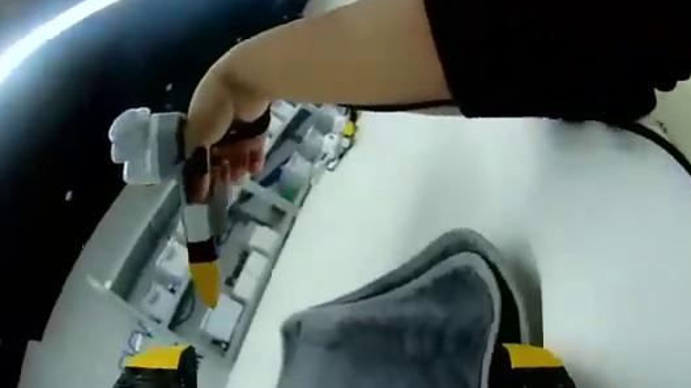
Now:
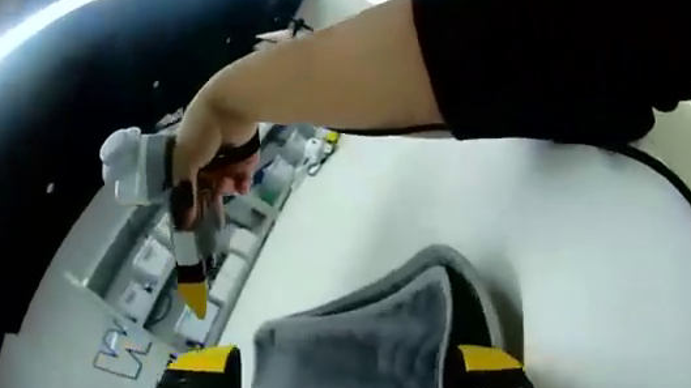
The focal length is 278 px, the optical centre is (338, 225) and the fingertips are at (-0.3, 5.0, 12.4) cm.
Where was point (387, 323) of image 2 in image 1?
[410, 307]
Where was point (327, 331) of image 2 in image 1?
[350, 318]
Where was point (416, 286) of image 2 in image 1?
[439, 271]
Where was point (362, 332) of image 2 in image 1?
[385, 317]
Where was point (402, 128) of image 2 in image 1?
[410, 104]
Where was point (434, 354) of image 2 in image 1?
[464, 339]
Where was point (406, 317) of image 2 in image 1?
[429, 301]
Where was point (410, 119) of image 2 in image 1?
[418, 95]
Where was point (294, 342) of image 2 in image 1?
[320, 332]
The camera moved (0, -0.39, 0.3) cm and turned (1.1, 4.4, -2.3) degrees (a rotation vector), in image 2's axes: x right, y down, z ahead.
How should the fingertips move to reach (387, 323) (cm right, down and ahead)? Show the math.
Same point in image 1: (410, 307)
Lens distortion: small
Corrected for the turn = (410, 307) rotated by (-1.1, -4.4, 2.3) degrees = (385, 314)
Disparity in y = 314 − 323 = -9 px, too small to triangulate
Depth ≈ 17.0 cm
Right of the camera ≈ 3.1 cm
Down from the camera ≈ 6.3 cm
From the fingertips = (right, down, depth) − fingertips = (3.1, 6.3, 17.0) − (-0.3, 5.0, 12.4) = (3.4, 1.3, 4.6) cm
Between the fingers? no
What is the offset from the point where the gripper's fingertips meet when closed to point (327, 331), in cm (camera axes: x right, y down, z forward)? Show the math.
Same point in image 1: (350, 318)
Lens distortion: small
Corrected for the turn = (350, 318) rotated by (-1.1, -4.4, 2.3) degrees = (325, 324)
Disparity in y = 324 − 331 = -7 px, too small to triangulate
Depth ≈ 21.7 cm
Right of the camera ≈ -1.0 cm
Down from the camera ≈ 8.7 cm
From the fingertips = (right, down, depth) − fingertips = (-1.0, 8.7, 21.7) − (-0.3, 5.0, 12.4) = (-0.7, 3.7, 9.3) cm
Between the fingers? no
